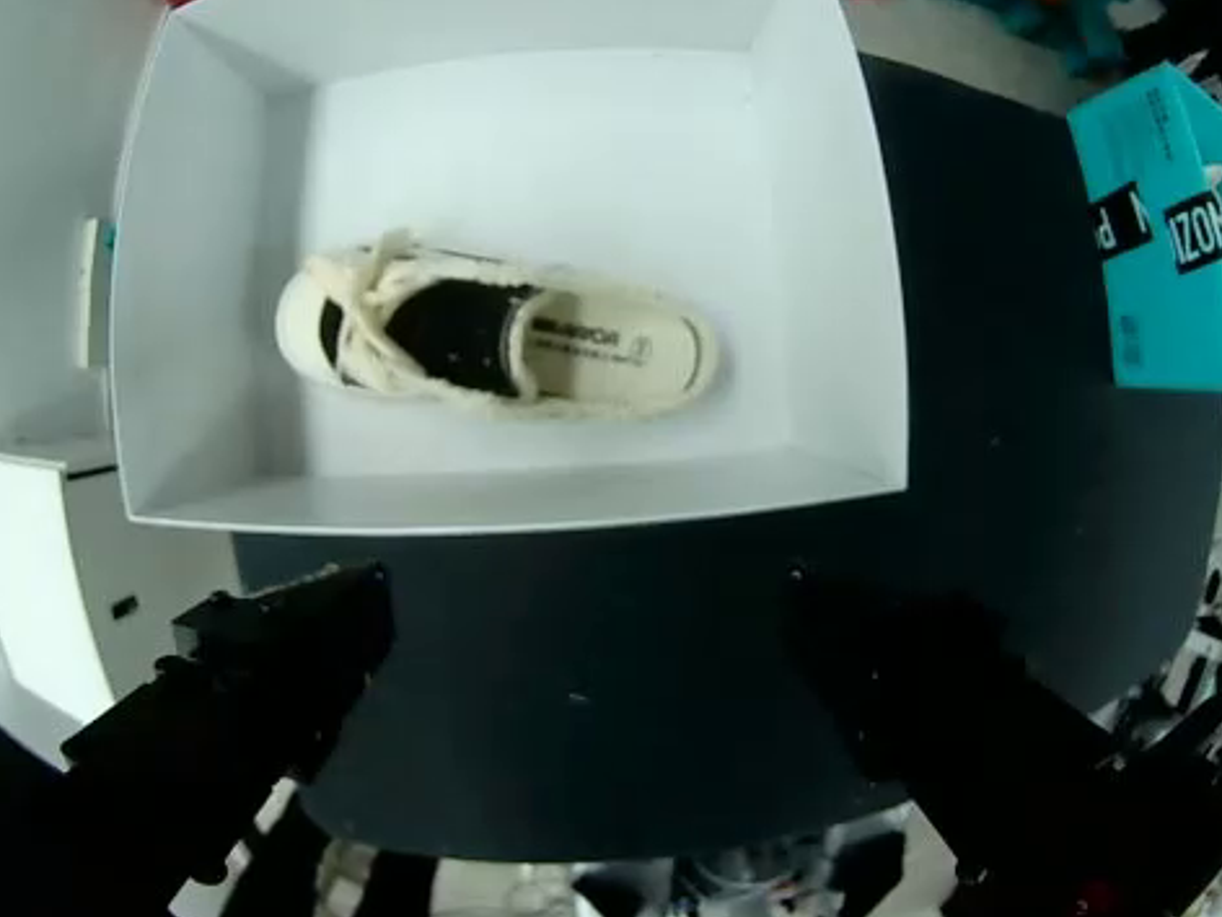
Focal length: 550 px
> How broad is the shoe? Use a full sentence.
Side to side, the width of the shoe is about 0.073 m.
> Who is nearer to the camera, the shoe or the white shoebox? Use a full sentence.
Of the shoe and the white shoebox, the lower depth value goes to the shoe.
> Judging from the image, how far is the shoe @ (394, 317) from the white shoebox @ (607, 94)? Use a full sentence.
Going straight from the shoe @ (394, 317) to the white shoebox @ (607, 94) covers 0.211 m.
